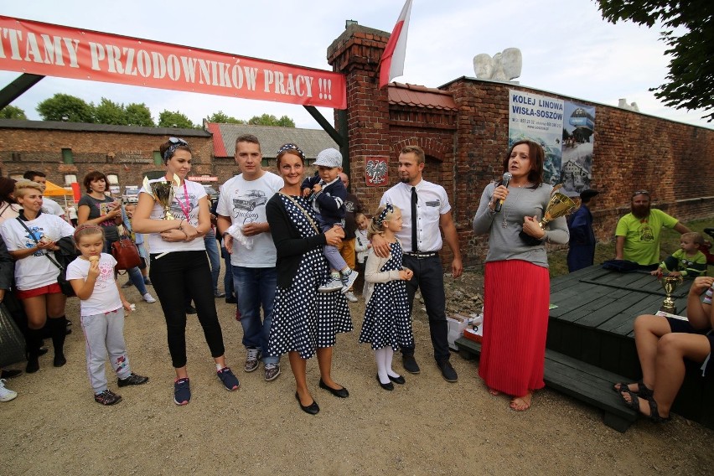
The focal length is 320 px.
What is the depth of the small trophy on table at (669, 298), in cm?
284.8
